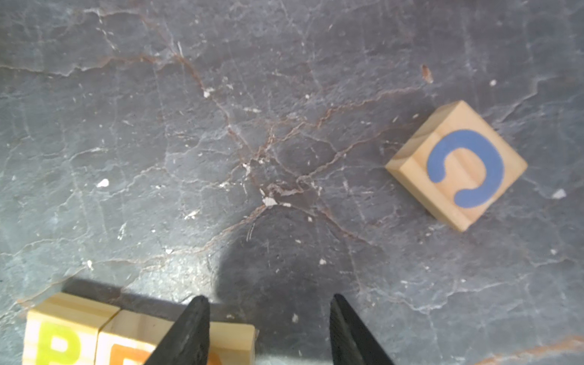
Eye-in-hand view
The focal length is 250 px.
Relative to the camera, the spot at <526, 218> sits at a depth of 11 centimeters.
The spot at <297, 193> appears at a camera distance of 10 centimeters.
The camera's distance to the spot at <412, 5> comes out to 10 centimeters.
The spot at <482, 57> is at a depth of 10 centimeters.
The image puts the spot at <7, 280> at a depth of 11 centimeters.
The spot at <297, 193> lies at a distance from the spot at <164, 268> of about 7 centimeters.
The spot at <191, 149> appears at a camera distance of 10 centimeters.
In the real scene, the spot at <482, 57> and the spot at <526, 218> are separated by 6 centimeters, point to point.
